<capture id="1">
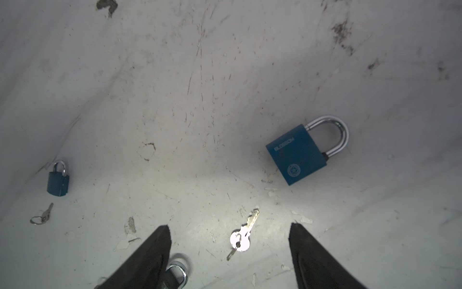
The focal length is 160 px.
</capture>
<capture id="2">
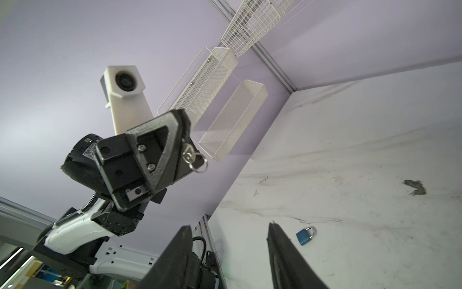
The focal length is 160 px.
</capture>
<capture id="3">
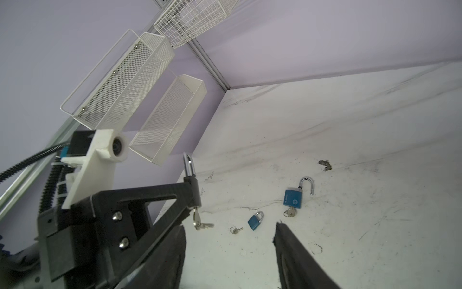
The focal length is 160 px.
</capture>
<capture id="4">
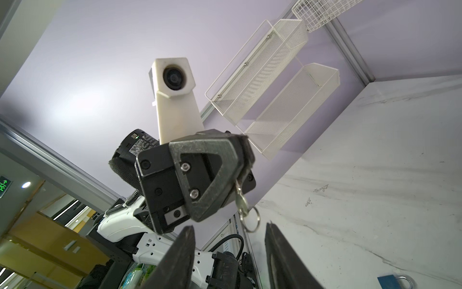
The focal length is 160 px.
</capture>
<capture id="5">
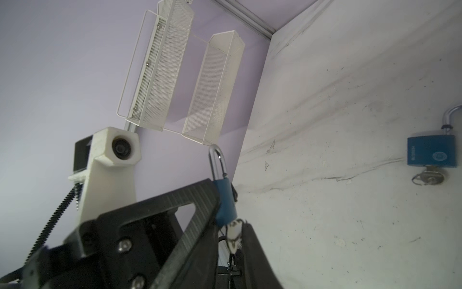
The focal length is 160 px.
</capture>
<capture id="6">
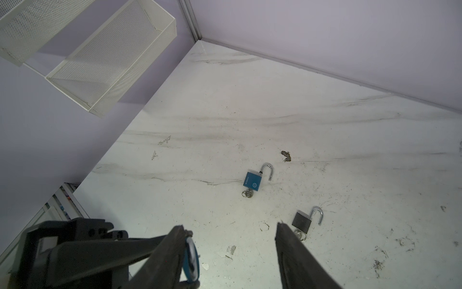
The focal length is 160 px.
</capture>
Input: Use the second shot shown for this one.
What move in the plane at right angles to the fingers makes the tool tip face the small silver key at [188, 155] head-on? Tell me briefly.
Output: Correction is 34 millimeters left and 11 millimeters up.
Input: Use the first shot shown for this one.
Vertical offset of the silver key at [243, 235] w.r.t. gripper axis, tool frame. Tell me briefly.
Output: A correction of 62 millimeters down.
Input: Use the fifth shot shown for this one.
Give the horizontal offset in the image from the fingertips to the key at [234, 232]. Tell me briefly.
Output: Around 5 millimeters right.
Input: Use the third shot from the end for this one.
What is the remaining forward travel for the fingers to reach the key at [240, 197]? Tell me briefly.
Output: I'd say 12 millimeters.
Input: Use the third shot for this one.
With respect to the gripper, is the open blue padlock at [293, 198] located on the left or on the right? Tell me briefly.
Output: Right for the open blue padlock at [293, 198].
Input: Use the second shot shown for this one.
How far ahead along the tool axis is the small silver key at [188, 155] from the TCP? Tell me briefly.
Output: About 61 millimeters along the axis.
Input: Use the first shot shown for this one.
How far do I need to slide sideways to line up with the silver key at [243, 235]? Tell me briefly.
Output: Roughly 17 millimeters right for the silver key at [243, 235].
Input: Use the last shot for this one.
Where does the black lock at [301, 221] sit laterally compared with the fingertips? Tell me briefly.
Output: Roughly 162 millimeters right for the black lock at [301, 221].
